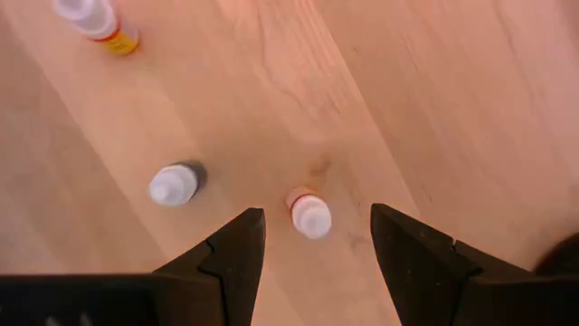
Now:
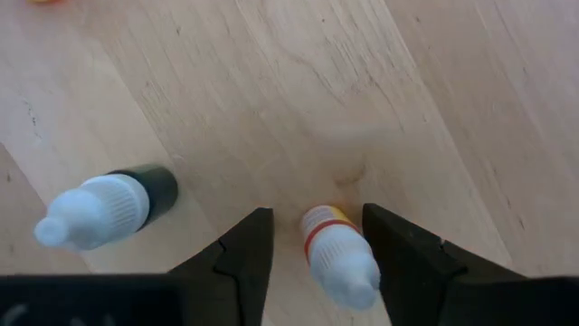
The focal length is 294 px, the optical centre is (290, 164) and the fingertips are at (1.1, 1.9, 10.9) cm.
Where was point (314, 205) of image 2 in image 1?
[296, 185]
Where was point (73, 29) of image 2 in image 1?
[141, 71]
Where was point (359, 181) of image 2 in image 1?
[326, 171]
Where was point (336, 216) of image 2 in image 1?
[309, 191]
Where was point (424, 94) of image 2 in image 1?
[368, 117]
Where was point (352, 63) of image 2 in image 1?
[320, 95]
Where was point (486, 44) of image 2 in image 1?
[407, 85]
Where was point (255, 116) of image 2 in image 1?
[257, 127]
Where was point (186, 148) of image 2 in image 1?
[212, 148]
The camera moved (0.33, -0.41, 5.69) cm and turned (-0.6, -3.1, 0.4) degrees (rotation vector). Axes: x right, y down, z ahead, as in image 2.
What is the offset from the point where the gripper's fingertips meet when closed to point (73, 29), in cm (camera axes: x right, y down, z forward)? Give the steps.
Match in image 1: (141, 71)
Lens distortion: small
With the camera's turn undone = (141, 71) rotated by (0.6, 3.1, -0.4) degrees = (159, 71)
Shift in x = 159 - 73 = 86 px
Pixels from centre = 159 - 290 = -131 px
Depth = (focal length * move right - pixels from centre * move ahead) / shift = (294 * 0.33 - (-131) * 5.69) / 86 = (97.02 - (-745.39)) / 86 = 842.41 / 86 = 9.8 cm
Right of the camera = (x - centre x) * depth / focal length = (73 - 290) * 9.8 / 294 = -7.2 cm
Down from the camera = (y - centre y) * depth / focal length = (29 - 164) * 9.8 / 294 = -4.5 cm
Offset = (right, down, depth) - fingertips = (-7.2, -4.5, 9.8) - (1.1, 1.9, 10.9) = (-8.3, -6.4, -1.1) cm
Between the fingers? no
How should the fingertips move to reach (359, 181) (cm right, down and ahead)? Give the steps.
Match in image 1: (326, 171)
Lens distortion: small
With the camera's turn undone = (326, 171) rotated by (0.6, 3.1, -0.4) degrees = (342, 168)
Shift in x = 342 - 359 = -17 px
Pixels from centre = 342 - 290 = 52 px
Depth = (focal length * move right - pixels from centre * move ahead) / shift = (294 * 0.33 - 52 * 5.69) / (-17) = (97.02 - 295.88) / (-17) = -198.86 / (-17) = 11.7 cm
Right of the camera = (x - centre x) * depth / focal length = (359 - 290) * 11.7 / 294 = 2.7 cm
Down from the camera = (y - centre y) * depth / focal length = (181 - 164) * 11.7 / 294 = 0.7 cm
Offset = (right, down, depth) - fingertips = (2.7, 0.7, 11.7) - (1.1, 1.9, 10.9) = (1.6, -1.2, 0.8) cm
Between the fingers? maybe
